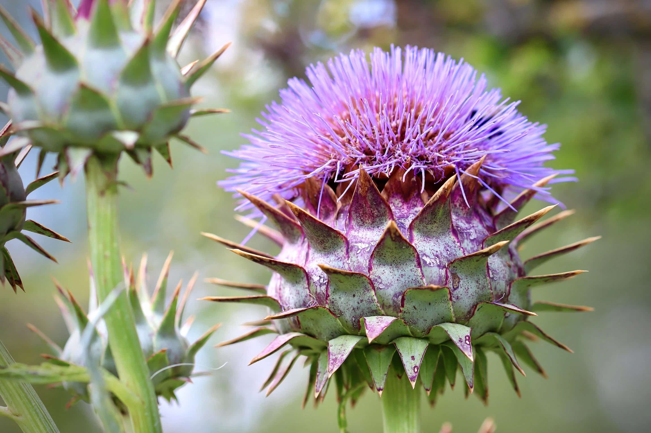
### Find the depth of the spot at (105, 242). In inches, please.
~6.7 inches

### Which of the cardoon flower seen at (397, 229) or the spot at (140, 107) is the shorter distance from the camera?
The spot at (140, 107)

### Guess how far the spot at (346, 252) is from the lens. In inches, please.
~7.9 inches

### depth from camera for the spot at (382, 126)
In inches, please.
~8.3 inches

